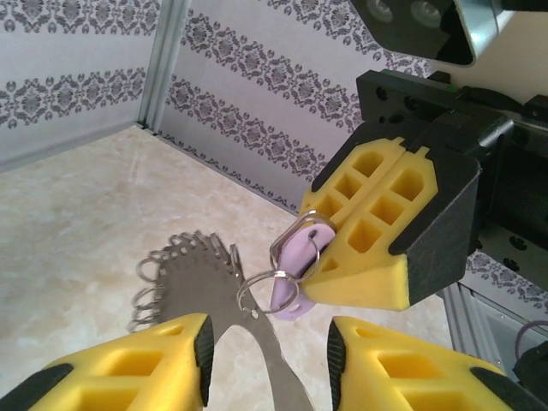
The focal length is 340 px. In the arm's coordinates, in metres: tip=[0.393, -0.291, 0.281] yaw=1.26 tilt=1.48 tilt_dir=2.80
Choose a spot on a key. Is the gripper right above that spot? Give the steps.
Key: pixel (296, 267)
Where the gripper would land: below the picture
Error right in the picture ≈ 0.009 m
Error up in the picture ≈ 0.030 m
Picture right, in the arm's axes = (cos(yaw), sin(yaw)) = (cos(1.26), sin(1.26)) = (0.306, 0.952)
Picture up, in the arm's axes = (-sin(yaw), cos(yaw)) = (-0.952, 0.306)
Move = error right × picture right + error up × picture up = 0.009 × (0.306, 0.952) + 0.030 × (-0.952, 0.306) = (-0.026, 0.018) m
Target = tip + move = (0.393, -0.291) + (-0.026, 0.018) = (0.367, -0.273) m
Length of the move = √((-0.026)² + 0.018²) = 0.032 m
Lined up (within 0.02 m)? 0.032 ≥ 0.02, so no
